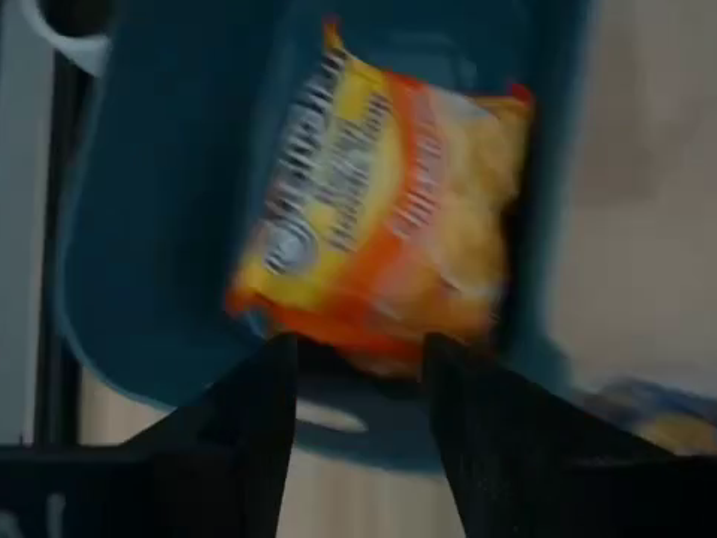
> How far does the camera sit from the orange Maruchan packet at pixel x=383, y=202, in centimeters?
19.6
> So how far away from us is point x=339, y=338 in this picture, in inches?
7.4
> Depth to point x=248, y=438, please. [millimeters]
60
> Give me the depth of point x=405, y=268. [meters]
0.191
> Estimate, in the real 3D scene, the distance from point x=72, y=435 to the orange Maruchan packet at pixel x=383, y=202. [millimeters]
238
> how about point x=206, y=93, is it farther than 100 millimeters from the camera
Yep.
